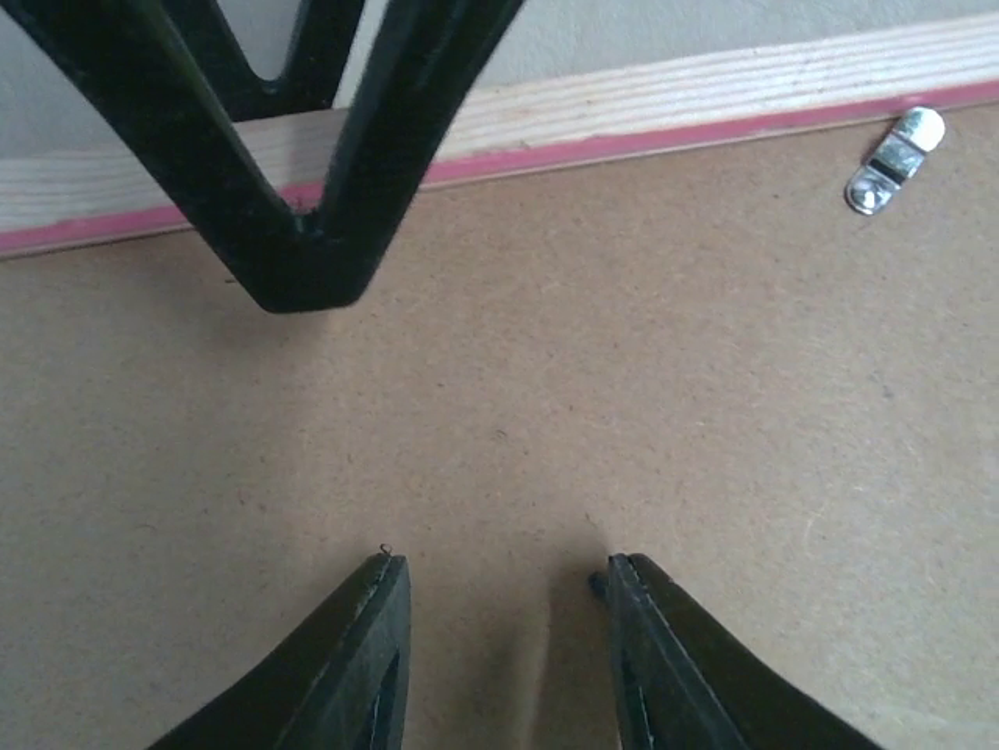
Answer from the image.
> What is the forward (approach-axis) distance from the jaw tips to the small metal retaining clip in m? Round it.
0.06 m.
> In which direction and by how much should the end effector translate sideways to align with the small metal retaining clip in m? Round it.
Right: 0.08 m.
